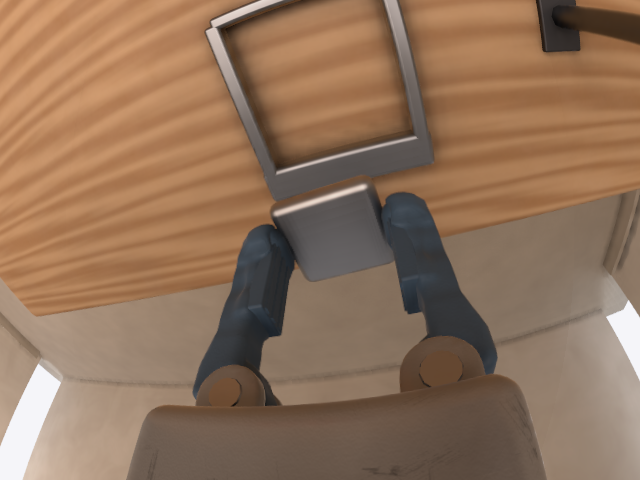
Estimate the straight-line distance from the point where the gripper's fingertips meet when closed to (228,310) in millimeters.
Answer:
50

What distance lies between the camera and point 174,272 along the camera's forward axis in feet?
1.12

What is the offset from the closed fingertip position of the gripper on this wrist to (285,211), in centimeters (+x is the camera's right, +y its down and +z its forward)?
(-1.8, -0.8, -0.9)

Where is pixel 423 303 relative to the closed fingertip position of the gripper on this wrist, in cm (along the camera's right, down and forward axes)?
(2.1, 1.9, -4.2)

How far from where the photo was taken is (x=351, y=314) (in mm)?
1570

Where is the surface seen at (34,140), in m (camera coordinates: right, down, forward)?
(-0.303, -0.106, 0.238)

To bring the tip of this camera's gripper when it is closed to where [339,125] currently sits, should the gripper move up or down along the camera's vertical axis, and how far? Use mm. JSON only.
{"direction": "up", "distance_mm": 86}

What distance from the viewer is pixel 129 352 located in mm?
1984

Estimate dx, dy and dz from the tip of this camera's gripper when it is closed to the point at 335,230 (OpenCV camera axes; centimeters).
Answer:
(0.0, -0.1, -0.6)

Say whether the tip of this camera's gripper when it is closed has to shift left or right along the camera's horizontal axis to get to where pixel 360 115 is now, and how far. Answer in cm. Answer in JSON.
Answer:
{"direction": "right", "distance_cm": 2.5}

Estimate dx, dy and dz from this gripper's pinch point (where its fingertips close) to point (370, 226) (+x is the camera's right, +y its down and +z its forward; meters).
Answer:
(0.012, -0.003, -0.008)

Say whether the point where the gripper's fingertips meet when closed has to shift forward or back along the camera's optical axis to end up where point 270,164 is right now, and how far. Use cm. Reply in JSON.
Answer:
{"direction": "forward", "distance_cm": 12.0}

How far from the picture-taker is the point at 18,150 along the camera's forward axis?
0.796 ft

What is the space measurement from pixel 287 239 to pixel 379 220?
0.115ft

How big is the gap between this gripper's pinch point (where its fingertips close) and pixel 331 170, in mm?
132

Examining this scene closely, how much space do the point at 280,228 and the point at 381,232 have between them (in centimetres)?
3.7

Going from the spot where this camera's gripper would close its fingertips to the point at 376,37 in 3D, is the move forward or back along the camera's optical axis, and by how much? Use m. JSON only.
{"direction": "forward", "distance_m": 0.072}

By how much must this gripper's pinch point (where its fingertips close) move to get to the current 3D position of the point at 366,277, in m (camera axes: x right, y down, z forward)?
(0.199, 0.167, 1.288)

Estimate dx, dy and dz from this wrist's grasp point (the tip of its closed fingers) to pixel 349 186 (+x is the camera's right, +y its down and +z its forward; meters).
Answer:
(0.004, -0.016, -0.015)

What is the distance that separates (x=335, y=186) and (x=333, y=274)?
38mm
